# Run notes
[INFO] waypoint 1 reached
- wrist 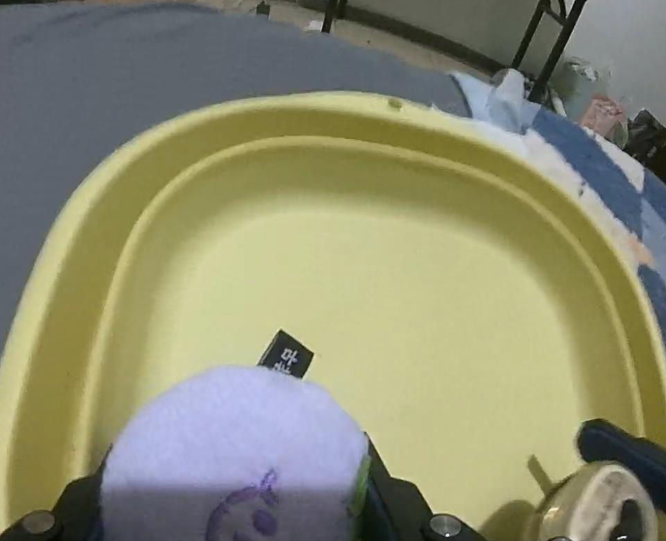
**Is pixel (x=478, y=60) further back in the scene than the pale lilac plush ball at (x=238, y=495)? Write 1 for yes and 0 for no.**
1

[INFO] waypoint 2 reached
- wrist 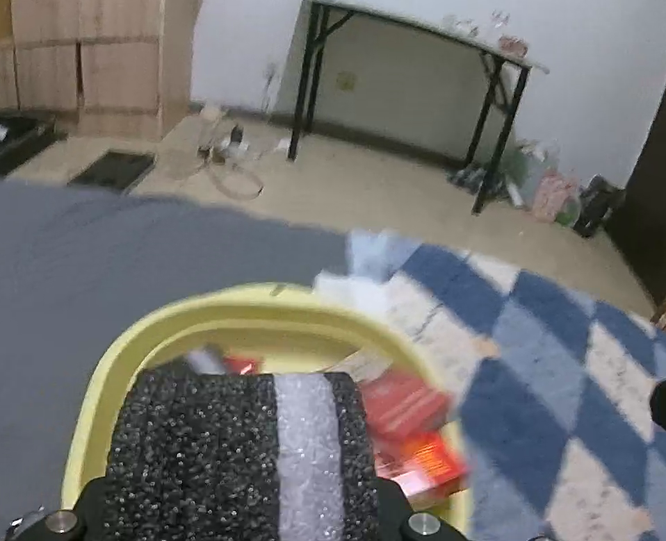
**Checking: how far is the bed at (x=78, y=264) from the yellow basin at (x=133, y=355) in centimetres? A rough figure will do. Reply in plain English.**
Looks like 14 cm.

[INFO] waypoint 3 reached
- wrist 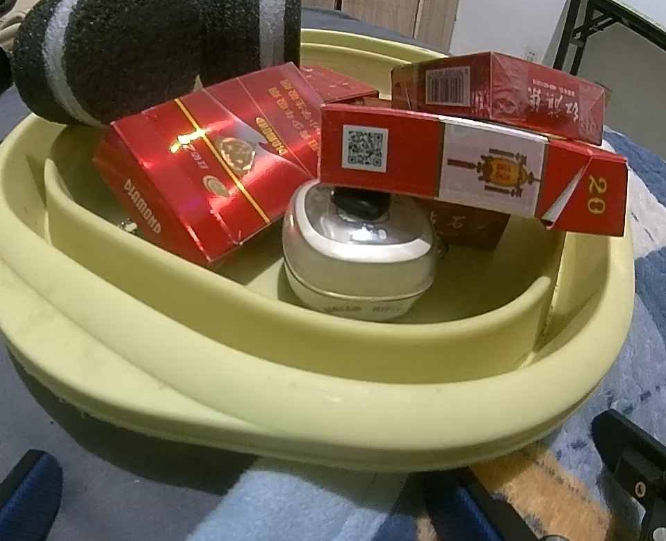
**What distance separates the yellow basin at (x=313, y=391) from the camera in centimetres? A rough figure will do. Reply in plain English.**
7 cm.

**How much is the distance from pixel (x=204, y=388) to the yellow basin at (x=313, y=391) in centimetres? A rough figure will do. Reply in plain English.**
Roughly 2 cm.

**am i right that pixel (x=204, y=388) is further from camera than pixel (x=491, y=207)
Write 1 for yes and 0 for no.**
0

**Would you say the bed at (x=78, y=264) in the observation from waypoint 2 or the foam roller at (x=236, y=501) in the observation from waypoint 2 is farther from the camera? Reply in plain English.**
I'd go with the bed.

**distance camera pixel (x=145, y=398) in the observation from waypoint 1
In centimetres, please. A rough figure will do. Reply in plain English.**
I'd say 12 cm.

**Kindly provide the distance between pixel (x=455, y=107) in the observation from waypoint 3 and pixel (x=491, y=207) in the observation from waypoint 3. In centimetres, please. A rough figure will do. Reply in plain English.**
~5 cm

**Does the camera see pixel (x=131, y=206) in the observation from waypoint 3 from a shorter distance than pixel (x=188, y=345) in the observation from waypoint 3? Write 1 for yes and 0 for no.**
0

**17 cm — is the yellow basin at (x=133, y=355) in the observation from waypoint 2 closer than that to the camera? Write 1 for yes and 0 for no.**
0

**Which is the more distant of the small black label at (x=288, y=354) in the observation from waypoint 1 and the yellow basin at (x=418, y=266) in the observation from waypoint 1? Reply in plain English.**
The yellow basin is further.

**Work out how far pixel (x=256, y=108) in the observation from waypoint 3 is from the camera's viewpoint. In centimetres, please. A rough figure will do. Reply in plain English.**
I'd say 14 cm.

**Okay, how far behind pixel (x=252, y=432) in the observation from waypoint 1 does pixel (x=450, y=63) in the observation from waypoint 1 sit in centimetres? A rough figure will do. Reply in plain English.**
150 cm.

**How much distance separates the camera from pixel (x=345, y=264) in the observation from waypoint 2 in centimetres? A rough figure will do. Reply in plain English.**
Roughly 43 cm.

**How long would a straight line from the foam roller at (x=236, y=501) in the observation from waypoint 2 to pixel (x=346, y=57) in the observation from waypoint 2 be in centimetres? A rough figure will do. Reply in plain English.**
It's about 194 cm.

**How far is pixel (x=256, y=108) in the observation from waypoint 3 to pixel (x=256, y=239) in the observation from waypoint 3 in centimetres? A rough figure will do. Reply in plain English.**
Around 5 cm.

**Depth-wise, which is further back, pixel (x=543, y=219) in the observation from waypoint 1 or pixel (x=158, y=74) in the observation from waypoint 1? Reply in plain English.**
The more distant is pixel (x=158, y=74) in the observation from waypoint 1.

